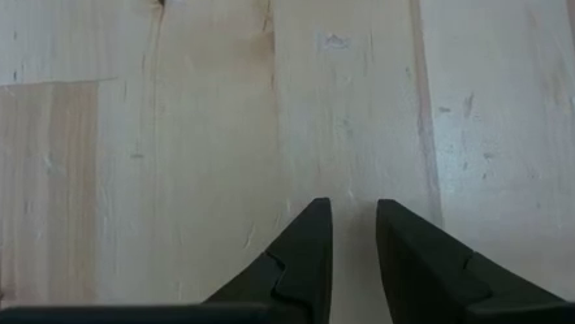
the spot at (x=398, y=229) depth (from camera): 8.6cm
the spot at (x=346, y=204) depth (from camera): 11.6cm
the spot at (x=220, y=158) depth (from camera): 12.1cm
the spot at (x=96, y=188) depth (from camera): 12.2cm
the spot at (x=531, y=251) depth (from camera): 11.0cm
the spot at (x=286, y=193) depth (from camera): 11.8cm
